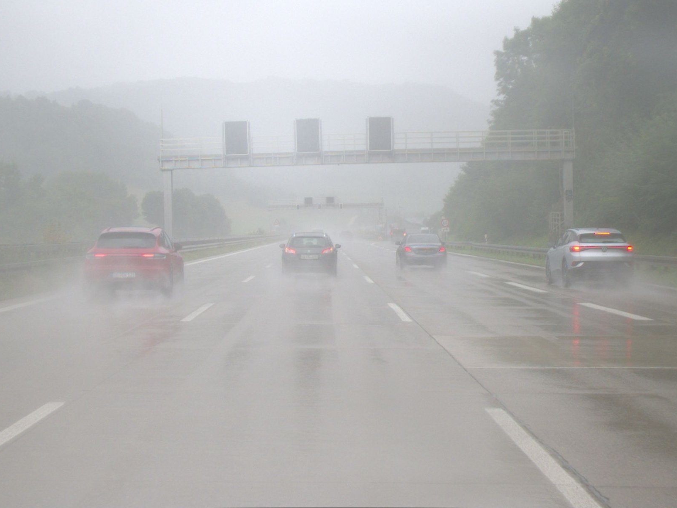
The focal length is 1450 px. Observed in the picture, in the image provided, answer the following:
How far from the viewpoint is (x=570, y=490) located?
8.65m

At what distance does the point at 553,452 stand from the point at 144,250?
825 inches

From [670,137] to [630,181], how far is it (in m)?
5.63

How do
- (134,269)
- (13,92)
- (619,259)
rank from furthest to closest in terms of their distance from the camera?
(619,259) > (134,269) > (13,92)

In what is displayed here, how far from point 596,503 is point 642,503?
0.26 metres

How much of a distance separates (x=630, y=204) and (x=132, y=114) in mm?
38085

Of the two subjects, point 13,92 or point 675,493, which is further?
point 13,92

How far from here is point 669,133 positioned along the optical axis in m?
56.7

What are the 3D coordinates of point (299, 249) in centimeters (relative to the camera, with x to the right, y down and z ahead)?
(-120, -15, 4487)

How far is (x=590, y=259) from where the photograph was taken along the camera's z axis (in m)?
37.2

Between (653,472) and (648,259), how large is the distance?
93.2ft

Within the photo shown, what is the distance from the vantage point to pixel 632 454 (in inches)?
407

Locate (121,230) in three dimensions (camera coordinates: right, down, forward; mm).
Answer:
(-4169, -437, 27867)

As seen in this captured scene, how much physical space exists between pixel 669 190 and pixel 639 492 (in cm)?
4974

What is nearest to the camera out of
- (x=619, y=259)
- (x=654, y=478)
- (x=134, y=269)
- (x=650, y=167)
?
(x=654, y=478)

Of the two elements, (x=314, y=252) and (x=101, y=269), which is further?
(x=314, y=252)

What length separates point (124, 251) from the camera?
3006 cm

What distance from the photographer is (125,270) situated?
3003cm

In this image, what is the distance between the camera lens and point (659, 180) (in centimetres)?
5754

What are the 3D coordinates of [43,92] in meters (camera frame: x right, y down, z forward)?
(-5.63, -3.05, 27.64)

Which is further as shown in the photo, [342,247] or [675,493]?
[342,247]

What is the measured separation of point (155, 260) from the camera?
3018cm

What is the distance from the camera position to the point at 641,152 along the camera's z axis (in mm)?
61350
